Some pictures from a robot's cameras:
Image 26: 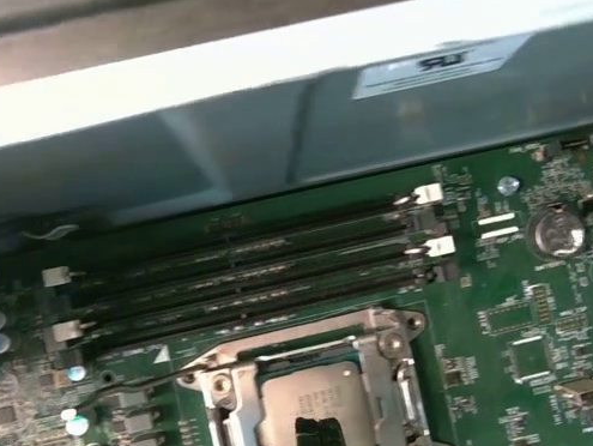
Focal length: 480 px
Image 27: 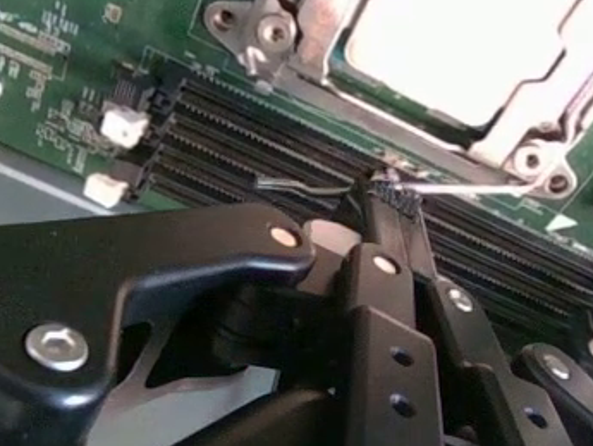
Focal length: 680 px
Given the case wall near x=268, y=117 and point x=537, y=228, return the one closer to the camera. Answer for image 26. The case wall near x=268, y=117.
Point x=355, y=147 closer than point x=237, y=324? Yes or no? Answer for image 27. No.
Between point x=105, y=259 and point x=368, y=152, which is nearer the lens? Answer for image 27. Point x=105, y=259.
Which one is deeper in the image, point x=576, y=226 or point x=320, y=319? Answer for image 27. Point x=576, y=226.
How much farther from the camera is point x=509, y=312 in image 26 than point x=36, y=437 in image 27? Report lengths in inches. 5.0 in.
